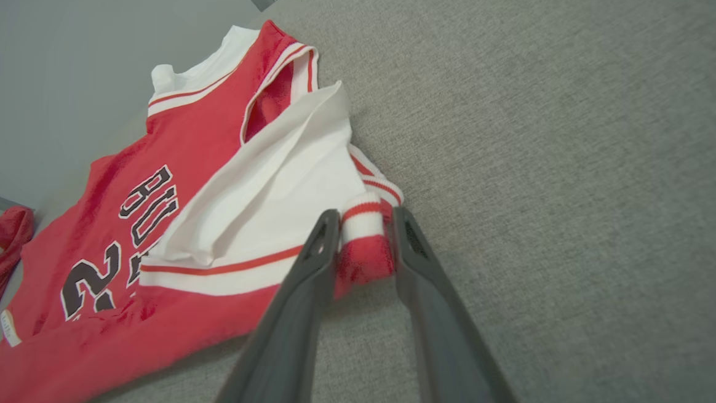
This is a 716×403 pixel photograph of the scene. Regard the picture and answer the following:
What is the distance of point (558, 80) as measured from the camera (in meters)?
0.131

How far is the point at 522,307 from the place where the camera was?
0.363ft

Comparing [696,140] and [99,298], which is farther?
[99,298]

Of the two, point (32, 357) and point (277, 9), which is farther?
point (277, 9)

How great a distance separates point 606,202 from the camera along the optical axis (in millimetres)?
108

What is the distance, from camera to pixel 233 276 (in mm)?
137

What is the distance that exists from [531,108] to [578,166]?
0.108 feet

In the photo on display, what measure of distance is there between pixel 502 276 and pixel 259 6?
0.717 meters

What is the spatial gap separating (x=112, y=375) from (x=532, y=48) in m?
0.275

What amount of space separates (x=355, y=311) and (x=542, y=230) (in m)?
0.084

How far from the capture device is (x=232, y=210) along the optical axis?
147mm

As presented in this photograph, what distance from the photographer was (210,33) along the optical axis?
636 mm

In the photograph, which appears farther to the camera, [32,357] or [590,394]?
[32,357]

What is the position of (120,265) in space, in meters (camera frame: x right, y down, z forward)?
(-0.183, 0.049, 0.229)

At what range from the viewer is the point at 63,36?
573 mm

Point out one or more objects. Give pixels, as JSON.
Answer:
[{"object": "striped cuff", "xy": [363, 231]}]

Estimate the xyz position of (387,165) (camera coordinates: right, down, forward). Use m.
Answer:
(0.015, -0.018, 0.154)

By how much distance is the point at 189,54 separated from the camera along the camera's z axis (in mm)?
661
